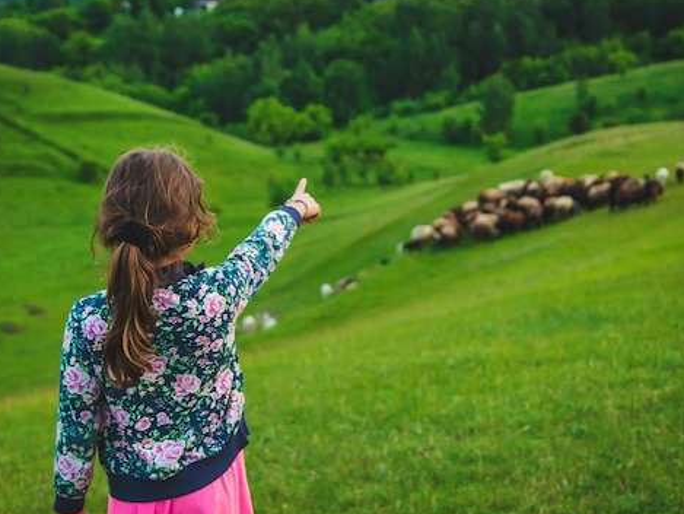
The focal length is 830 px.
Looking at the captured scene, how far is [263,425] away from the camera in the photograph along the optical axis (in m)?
9.20

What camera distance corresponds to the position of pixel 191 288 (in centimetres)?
347

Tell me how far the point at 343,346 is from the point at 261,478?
698 centimetres

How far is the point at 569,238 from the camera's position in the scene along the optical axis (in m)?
23.2

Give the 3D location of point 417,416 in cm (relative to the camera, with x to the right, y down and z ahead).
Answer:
(78, 164, 858)

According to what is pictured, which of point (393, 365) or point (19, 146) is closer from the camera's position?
point (393, 365)

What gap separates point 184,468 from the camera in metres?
3.69

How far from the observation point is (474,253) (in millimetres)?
25407

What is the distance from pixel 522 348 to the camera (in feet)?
35.9

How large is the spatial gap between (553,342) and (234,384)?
7.81m

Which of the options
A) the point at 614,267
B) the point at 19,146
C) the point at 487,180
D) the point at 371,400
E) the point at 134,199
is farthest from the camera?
the point at 19,146

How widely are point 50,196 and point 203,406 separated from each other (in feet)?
203

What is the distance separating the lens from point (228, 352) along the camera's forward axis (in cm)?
374

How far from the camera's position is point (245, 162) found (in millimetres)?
72307

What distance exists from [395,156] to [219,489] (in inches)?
3032

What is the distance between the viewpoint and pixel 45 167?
6627 centimetres

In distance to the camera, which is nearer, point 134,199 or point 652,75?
point 134,199

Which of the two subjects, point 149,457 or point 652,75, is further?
point 652,75

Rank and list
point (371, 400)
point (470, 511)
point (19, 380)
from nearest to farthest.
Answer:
point (470, 511)
point (371, 400)
point (19, 380)

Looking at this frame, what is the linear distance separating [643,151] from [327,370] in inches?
893

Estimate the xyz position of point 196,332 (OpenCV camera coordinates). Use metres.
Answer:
(-0.62, 0.32, 3.51)

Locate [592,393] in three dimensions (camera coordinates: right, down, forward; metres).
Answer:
(2.53, 1.37, 8.44)

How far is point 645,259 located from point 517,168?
16.8m
